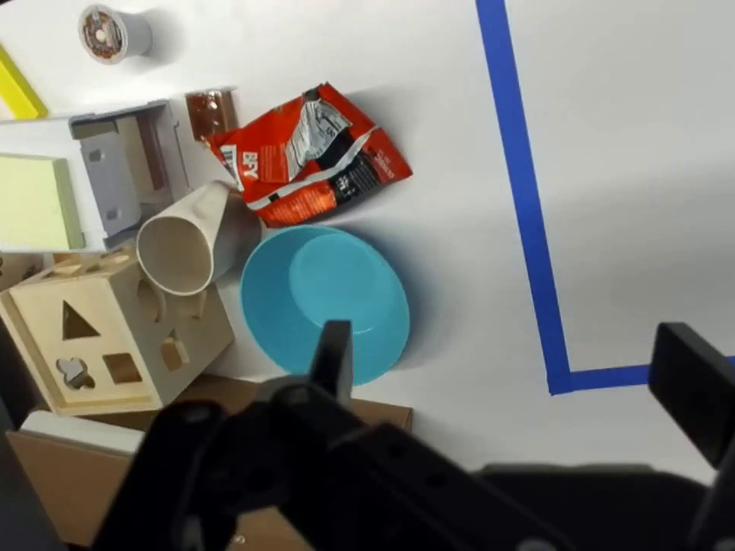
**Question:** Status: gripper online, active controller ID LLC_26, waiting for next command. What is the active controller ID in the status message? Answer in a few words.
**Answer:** The ID is LLC_26

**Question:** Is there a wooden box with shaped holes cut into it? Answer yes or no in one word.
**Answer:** Yes

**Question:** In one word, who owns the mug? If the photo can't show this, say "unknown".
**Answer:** Unknown

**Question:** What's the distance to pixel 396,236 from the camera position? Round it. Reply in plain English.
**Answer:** Estimated at 0.57 m.

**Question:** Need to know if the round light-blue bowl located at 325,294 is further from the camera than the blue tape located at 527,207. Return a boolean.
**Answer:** True

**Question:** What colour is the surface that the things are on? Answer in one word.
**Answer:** White

